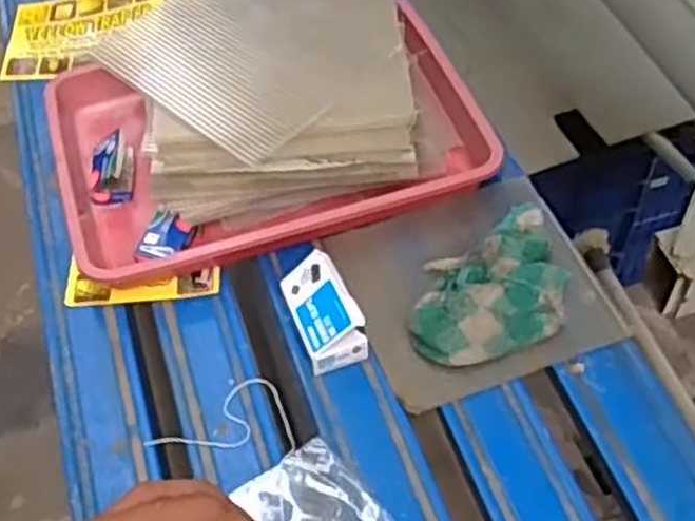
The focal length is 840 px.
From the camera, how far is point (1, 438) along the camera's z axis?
5.407 ft

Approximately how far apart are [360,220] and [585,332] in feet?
0.765

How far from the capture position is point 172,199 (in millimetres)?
800

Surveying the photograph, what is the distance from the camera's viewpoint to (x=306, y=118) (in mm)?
786

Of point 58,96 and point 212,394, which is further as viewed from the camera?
point 58,96

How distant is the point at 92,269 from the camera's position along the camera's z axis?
0.755 m

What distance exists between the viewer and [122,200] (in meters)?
0.850

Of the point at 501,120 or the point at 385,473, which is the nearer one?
the point at 385,473

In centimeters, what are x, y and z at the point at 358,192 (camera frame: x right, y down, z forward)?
(1.0, -6.3, 80.2)

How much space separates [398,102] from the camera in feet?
2.610

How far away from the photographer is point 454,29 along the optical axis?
5.335 feet

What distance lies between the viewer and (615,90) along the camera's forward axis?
1477 mm

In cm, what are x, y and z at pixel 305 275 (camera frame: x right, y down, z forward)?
(-3.7, 1.4, 73.2)

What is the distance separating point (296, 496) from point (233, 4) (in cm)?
53.5

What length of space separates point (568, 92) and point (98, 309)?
100.5 cm

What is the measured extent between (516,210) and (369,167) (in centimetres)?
14.5

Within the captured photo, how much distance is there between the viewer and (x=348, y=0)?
88.6cm

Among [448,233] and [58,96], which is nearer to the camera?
[448,233]

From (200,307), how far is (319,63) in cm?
26.2

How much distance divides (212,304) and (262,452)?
0.543ft

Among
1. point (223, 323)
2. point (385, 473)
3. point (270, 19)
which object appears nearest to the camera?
point (385, 473)

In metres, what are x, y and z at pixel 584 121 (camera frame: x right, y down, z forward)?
(0.384, -0.223, 1.393)

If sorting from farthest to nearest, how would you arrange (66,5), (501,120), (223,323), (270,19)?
1. (501,120)
2. (66,5)
3. (270,19)
4. (223,323)
